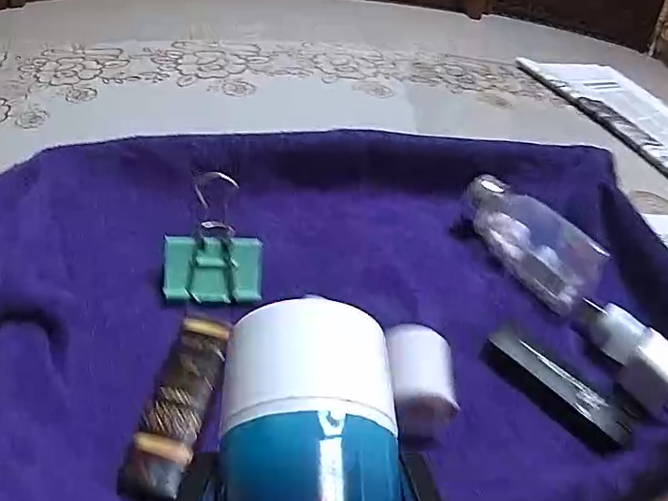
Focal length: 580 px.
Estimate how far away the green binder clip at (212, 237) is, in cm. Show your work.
Real span ≈ 3.6 cm
Opposite edges: (165, 237), (248, 237)
Span in the image = 248 - 165 = 83 px
Depth = focal length × real span / span in the image = 580 × 3.6 / 83 = 25.2 cm
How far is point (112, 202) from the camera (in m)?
0.26
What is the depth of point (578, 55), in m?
1.96
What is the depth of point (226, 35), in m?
1.49
